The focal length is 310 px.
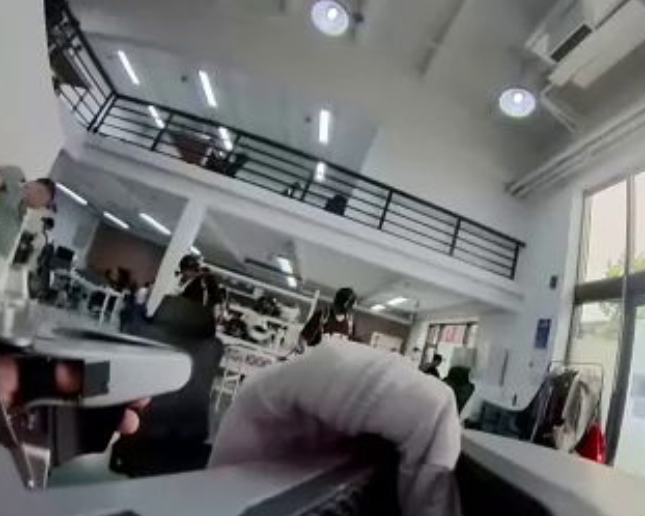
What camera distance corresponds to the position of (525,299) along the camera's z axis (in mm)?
4527

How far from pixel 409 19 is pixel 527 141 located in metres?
3.397

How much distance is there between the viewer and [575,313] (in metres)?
3.536

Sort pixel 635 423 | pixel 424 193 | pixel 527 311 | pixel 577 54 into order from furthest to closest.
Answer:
pixel 424 193
pixel 527 311
pixel 577 54
pixel 635 423

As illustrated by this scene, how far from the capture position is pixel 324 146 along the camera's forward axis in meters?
8.109

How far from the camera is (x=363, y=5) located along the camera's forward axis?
15.369 ft

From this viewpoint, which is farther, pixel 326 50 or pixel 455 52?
pixel 326 50

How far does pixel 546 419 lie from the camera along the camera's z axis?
298.7 cm

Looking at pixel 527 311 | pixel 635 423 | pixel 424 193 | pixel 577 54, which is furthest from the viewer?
pixel 424 193

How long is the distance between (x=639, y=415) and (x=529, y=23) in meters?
5.799

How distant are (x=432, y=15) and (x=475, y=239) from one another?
404.4 centimetres

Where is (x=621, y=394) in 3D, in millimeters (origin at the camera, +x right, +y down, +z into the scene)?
(3439, 1685, 2382)

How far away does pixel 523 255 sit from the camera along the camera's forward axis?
4.927m

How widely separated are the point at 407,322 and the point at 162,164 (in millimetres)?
7012

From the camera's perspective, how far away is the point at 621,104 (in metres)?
3.000

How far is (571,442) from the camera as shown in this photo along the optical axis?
2.466 meters

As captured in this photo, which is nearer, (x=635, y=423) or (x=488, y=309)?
(x=635, y=423)

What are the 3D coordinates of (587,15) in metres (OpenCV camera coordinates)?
(2.566, -2.793, 2.103)

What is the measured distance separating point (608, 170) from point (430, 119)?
136.75 inches

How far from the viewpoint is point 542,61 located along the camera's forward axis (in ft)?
12.503

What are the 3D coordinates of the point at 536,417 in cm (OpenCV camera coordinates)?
(273.7, 220.9, 321.6)

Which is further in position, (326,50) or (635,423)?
(326,50)

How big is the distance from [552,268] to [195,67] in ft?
26.758
